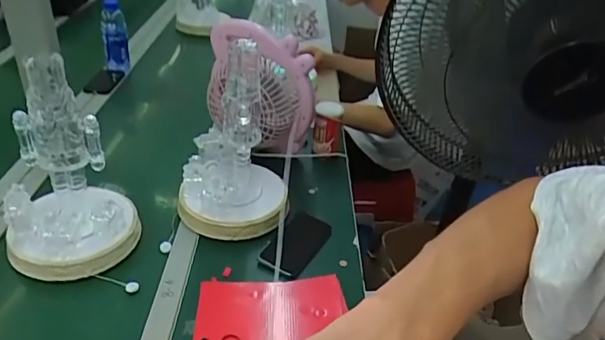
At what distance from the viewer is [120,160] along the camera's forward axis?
5.551 feet

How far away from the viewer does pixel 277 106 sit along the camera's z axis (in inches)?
41.16

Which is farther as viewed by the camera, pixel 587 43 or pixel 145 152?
pixel 145 152

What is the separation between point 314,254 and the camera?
90.1 centimetres

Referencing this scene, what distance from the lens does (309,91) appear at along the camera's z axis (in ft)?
3.601

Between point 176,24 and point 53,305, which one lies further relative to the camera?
point 176,24

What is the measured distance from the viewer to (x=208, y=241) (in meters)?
0.916

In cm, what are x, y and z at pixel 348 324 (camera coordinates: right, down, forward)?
(2.5, 8.4, 26.6)

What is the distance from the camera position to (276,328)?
0.747 m

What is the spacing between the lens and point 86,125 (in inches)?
31.08

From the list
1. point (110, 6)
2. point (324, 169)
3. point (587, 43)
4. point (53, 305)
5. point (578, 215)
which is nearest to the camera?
point (578, 215)

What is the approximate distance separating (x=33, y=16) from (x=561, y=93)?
957 mm

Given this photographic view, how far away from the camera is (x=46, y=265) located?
31.94 inches

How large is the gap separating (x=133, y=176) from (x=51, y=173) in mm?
924

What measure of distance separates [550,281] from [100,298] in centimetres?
70.8

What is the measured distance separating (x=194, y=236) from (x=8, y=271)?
0.306 m

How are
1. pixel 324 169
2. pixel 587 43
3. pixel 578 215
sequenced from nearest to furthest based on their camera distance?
pixel 578 215 < pixel 587 43 < pixel 324 169

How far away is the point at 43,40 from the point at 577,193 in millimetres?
1023

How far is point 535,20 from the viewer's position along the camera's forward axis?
63.2 centimetres

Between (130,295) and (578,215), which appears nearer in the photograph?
(578,215)

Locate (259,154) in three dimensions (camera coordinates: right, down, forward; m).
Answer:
(-0.096, -0.036, 1.102)

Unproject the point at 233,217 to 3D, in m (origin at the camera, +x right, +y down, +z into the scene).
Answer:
(-0.130, 0.090, 0.930)

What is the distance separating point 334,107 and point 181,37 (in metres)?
1.225
